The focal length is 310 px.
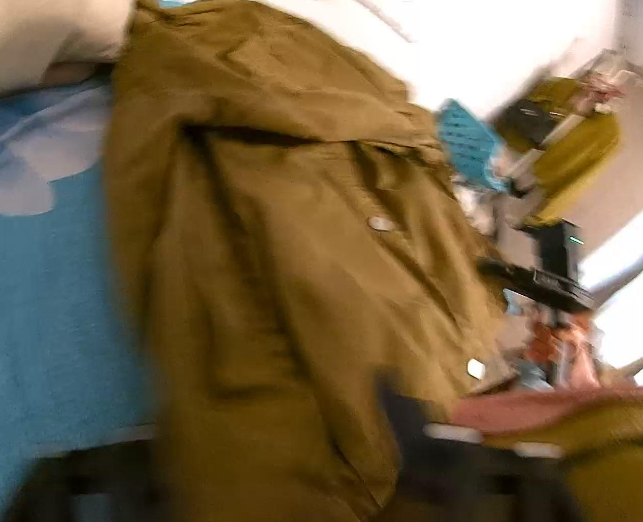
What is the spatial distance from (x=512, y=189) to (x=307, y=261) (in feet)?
4.16

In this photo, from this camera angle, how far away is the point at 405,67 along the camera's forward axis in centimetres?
65.9

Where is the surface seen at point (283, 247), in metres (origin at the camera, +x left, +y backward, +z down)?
(0.018, -0.154, -0.007)

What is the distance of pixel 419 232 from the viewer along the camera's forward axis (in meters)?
0.27

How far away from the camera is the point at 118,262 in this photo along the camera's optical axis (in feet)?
0.41

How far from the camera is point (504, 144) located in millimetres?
1113

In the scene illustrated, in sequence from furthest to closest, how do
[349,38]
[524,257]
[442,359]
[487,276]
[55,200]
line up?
1. [524,257]
2. [349,38]
3. [487,276]
4. [442,359]
5. [55,200]

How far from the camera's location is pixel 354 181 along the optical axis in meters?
0.25

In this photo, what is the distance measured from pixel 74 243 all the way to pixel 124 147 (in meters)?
0.06

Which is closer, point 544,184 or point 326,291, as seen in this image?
point 326,291

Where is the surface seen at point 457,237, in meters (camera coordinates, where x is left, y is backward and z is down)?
(-0.147, -0.316, -0.028)

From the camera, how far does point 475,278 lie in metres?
0.30

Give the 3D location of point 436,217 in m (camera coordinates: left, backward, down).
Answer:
(-0.111, -0.288, -0.043)

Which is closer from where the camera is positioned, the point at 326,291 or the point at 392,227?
the point at 326,291

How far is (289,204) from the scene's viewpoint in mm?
179

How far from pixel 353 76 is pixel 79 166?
323 mm

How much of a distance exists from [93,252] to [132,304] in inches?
1.51

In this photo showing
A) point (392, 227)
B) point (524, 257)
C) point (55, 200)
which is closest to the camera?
point (55, 200)

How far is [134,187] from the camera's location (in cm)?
14.0

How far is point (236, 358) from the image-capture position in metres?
0.12

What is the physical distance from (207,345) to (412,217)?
210 millimetres

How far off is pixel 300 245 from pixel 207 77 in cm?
13.3
